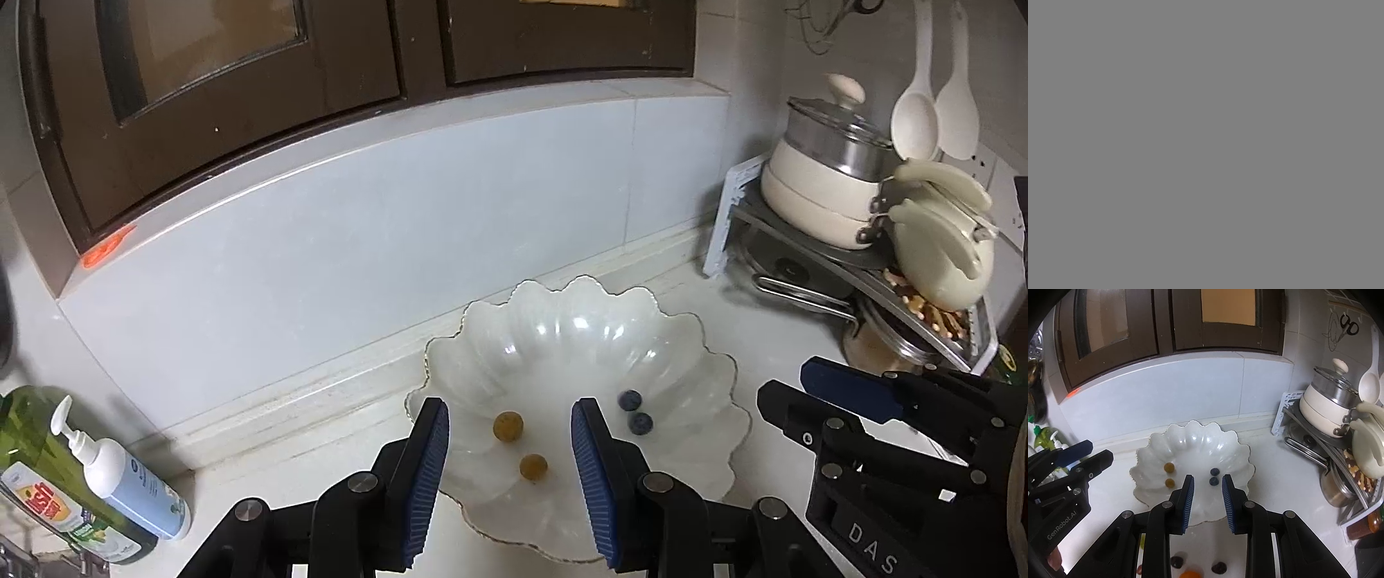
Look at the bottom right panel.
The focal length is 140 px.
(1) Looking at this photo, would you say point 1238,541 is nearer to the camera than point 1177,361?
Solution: yes
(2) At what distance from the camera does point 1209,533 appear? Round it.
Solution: 10 inches, roughly.
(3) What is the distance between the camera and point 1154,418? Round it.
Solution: Roughly 15 inches.
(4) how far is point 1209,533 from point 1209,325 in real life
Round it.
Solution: ~20 inches
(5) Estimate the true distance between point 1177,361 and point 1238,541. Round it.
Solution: They're about 17 inches apart.
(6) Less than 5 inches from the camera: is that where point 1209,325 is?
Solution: no
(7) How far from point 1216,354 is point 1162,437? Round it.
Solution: They're about 11 inches apart.
